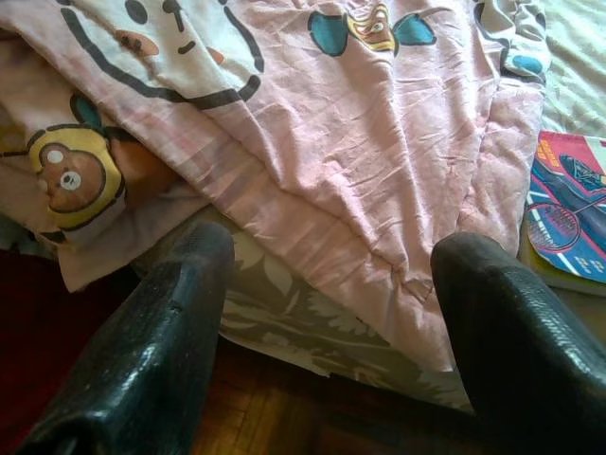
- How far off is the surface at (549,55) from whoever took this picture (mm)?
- Approximately 400 mm.
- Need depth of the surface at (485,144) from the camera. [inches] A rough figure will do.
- Approximately 13 in.
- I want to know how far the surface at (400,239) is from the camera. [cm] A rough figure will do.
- Approximately 31 cm.
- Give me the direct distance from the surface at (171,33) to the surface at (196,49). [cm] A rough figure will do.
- Approximately 3 cm.
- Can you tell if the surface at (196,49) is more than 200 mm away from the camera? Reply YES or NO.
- YES.
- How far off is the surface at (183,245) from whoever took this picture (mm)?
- Approximately 84 mm.
